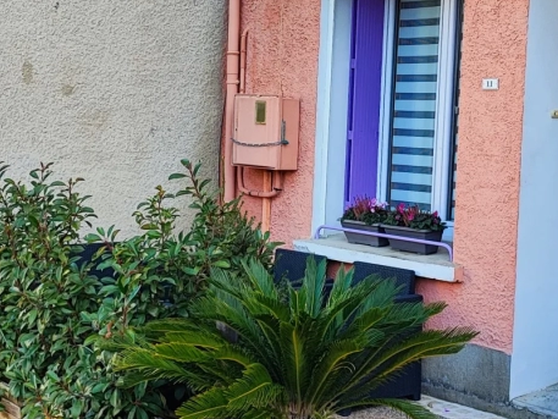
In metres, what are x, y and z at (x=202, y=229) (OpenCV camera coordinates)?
(-0.40, 0.10, 5.54)

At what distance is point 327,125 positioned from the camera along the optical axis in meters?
8.25

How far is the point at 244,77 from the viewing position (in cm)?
907

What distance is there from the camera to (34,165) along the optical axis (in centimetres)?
834

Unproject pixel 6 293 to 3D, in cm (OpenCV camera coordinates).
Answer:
(-152, 47, 607)

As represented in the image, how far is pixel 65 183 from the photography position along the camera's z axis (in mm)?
8564

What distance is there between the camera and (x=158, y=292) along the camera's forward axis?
5.32m

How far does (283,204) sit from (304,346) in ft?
13.9

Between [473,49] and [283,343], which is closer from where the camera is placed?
[283,343]

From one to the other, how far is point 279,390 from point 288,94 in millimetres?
4391

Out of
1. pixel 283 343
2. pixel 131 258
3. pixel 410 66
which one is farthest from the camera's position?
pixel 410 66

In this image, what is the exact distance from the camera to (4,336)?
5980mm

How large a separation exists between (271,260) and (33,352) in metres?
1.31

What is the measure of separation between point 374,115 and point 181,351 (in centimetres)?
425

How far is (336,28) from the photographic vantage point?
26.9 ft

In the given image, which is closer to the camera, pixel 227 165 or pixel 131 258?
pixel 131 258

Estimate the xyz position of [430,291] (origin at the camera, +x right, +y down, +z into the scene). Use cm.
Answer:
(105, 57, 742)

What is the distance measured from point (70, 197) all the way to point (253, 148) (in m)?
2.60

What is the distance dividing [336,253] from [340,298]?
10.9 ft

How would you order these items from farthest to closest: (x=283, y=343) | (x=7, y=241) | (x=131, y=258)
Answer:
(x=7, y=241)
(x=131, y=258)
(x=283, y=343)

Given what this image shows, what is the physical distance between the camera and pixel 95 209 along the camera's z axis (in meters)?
8.66

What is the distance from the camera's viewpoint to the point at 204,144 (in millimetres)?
9222

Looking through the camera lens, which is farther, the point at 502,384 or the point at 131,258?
the point at 502,384
